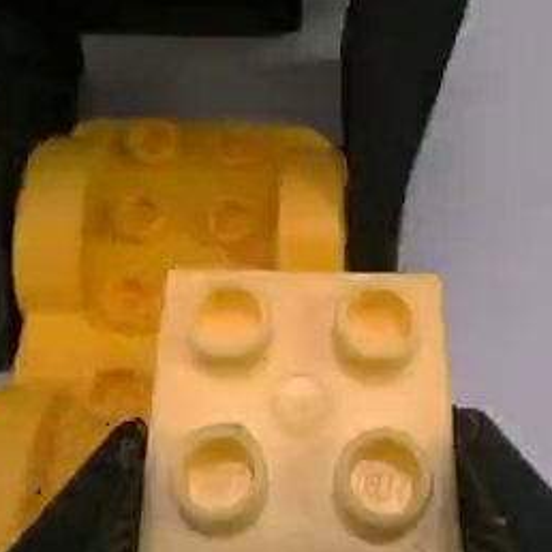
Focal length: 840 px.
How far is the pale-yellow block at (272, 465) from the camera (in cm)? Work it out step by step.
Actual size ≈ 3.1 cm
Endpoints: (146, 465), (454, 465)
Size in pixels = 454 - 146 = 308 px
Depth = focal length * actual size / size in pixels = 840 * 3.1 / 308 = 8.5 cm
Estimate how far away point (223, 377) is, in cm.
8.8
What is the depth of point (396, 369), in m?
0.088
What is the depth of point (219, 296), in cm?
9.3
